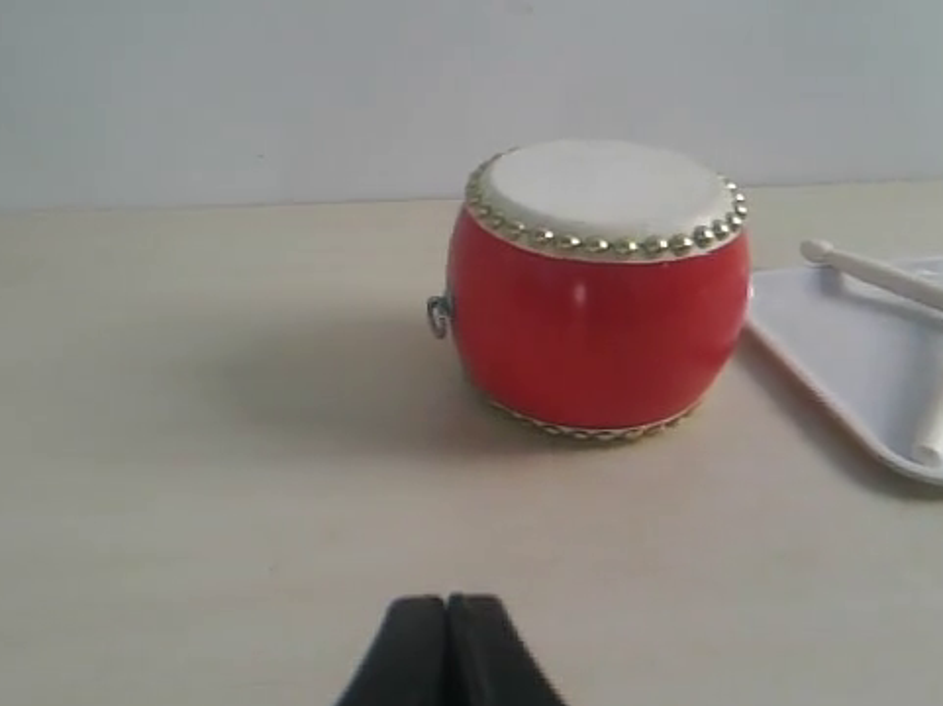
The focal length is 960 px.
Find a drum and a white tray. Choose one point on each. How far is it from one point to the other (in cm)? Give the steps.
Drum: pixel (593, 304), depth ≈ 39.0 cm
White tray: pixel (863, 346), depth ≈ 51.2 cm
Difference in the image plane ≈ 16.2 cm
Depth difference = 51.2 - 39.0 = 12.2 cm
Total distance = √(difference in the image plane² + depth difference²) = √(16.2² + 12.2²) = 20.3 cm
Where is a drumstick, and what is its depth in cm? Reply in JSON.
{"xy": [942, 422], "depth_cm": 43.5}
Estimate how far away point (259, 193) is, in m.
0.658
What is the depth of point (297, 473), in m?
0.420
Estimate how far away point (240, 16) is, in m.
0.591
